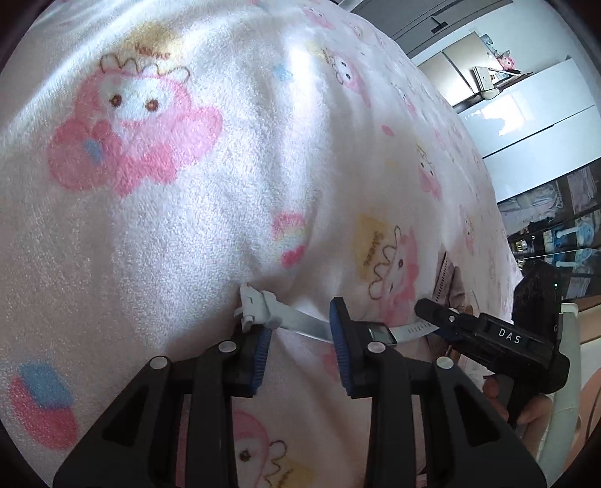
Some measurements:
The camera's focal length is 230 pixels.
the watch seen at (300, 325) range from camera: 96 mm
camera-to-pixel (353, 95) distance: 173 mm
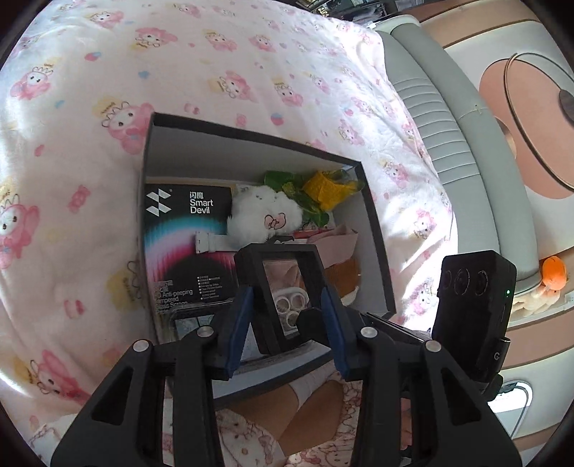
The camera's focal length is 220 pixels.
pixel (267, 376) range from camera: 163 mm
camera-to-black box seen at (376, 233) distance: 300 mm
